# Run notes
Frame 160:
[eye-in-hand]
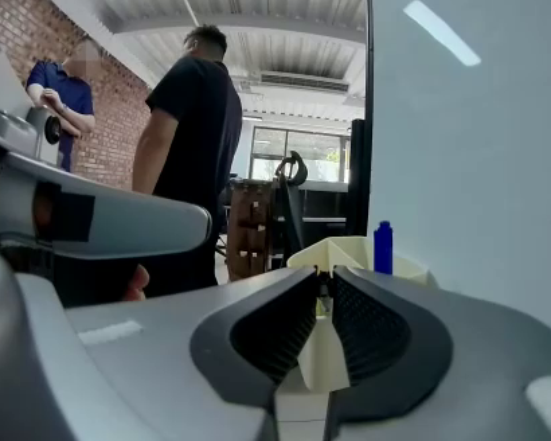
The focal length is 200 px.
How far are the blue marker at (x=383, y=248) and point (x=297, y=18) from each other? 2.55 metres
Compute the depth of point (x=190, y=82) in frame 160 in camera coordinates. 0.56 metres
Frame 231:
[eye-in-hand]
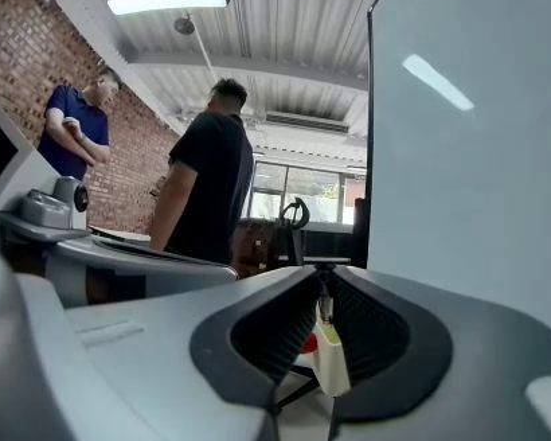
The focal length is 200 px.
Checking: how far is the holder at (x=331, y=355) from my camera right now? 0.22 metres
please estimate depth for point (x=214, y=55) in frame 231 1.98 metres
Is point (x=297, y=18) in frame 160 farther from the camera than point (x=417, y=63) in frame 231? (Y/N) Y
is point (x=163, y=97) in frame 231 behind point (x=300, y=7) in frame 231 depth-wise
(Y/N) Y
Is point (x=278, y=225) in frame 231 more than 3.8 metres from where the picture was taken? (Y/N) N
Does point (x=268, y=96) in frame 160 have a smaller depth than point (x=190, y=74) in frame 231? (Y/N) N
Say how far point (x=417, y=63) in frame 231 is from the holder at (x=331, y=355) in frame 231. 0.42 metres
